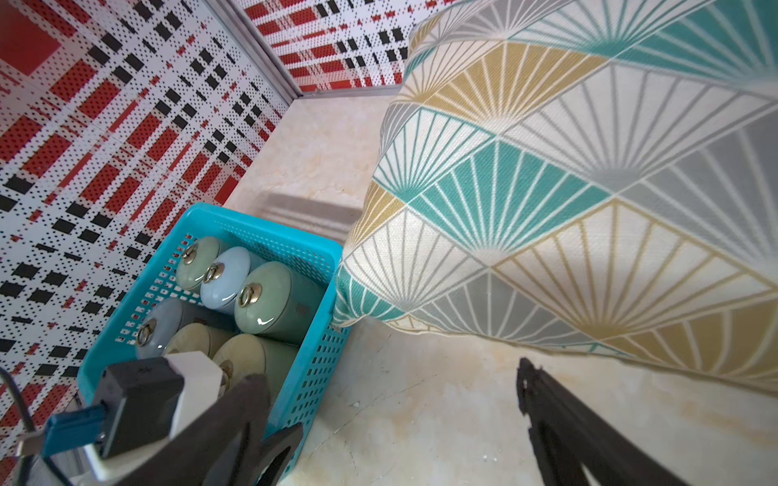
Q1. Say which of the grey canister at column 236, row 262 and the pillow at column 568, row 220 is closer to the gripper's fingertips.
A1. the pillow

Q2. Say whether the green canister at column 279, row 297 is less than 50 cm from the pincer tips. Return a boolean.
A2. true

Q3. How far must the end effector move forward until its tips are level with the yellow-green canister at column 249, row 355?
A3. 12.7 cm

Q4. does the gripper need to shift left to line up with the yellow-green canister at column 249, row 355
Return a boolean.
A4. true

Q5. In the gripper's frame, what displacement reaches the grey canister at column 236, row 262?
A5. 18.8 cm to the left, 8.1 cm down and 21.8 cm forward

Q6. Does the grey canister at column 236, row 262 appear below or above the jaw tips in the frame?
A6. above

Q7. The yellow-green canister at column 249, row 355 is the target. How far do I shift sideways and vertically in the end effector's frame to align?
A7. 13.9 cm to the left and 12.5 cm down

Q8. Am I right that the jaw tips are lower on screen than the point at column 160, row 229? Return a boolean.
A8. true

